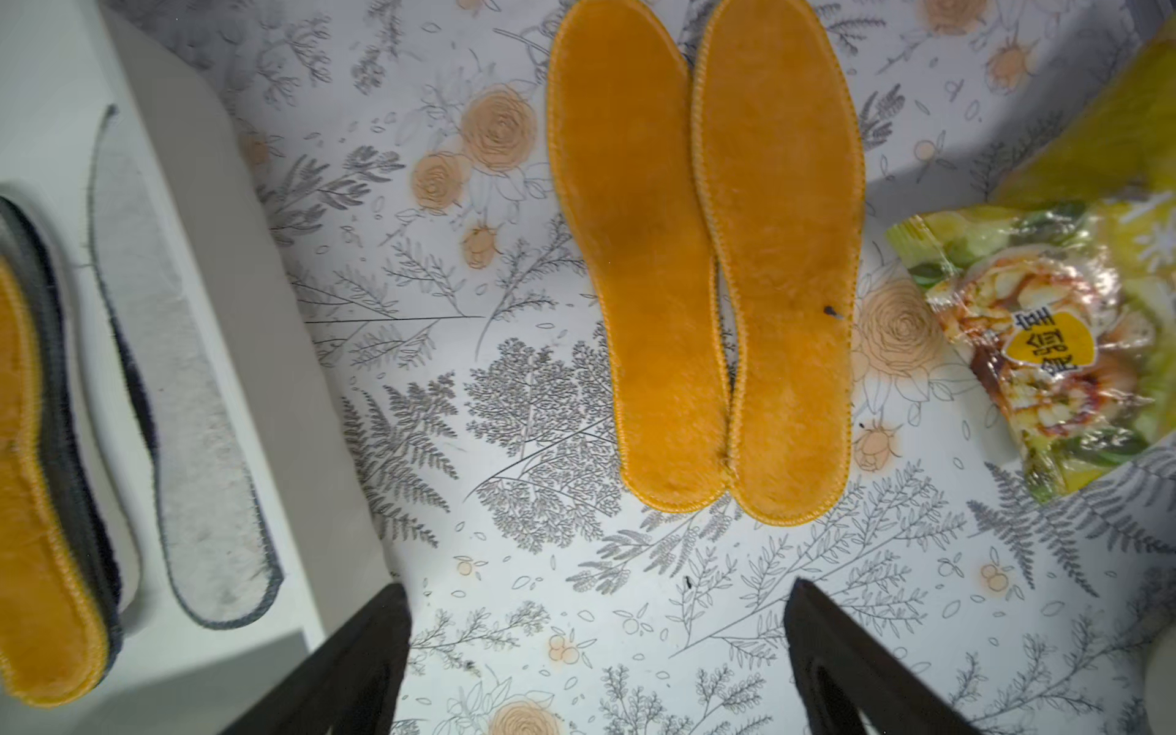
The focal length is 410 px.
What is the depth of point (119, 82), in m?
0.152
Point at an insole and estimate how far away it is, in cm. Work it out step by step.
Pixel: (618, 78)
Endpoints: (587, 262), (710, 244)
Size in the image = √((710 - 587)² + (262 - 244)²) = 124 px
True size ≈ 6.0 cm
Distance from the camera = focal length × true size / size in the image = 410 × 6.0 / 124 = 19.8 cm
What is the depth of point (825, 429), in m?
0.195
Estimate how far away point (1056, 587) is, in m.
0.198
